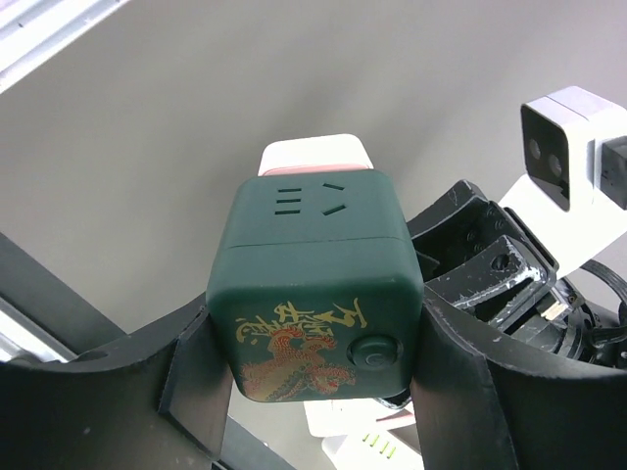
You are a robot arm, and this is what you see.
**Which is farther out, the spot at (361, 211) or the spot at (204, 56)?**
spot at (204, 56)

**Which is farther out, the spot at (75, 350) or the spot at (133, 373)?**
spot at (75, 350)

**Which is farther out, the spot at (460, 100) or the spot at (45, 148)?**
spot at (460, 100)

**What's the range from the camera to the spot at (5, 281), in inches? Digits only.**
10.8

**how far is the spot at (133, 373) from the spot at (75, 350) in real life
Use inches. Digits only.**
11.1

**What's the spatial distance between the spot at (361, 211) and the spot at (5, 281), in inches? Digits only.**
11.4

